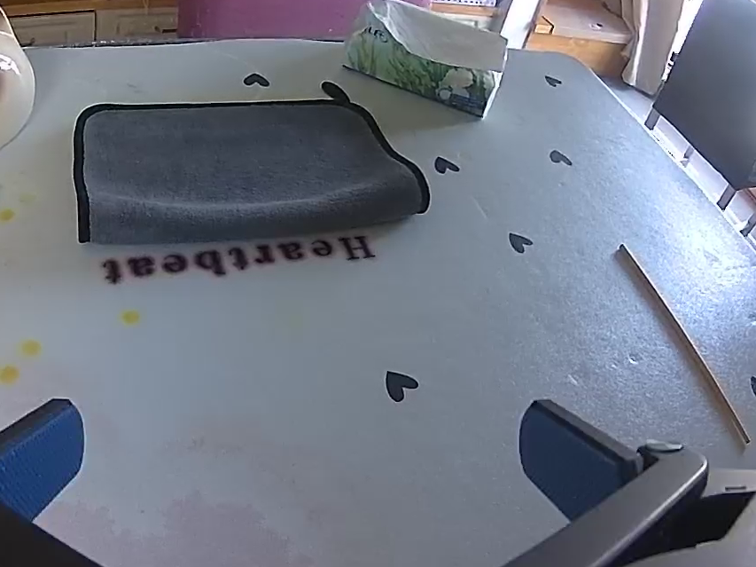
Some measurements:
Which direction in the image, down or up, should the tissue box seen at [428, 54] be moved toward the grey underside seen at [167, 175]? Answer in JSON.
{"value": "down"}
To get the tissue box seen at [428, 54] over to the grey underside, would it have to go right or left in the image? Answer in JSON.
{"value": "left"}
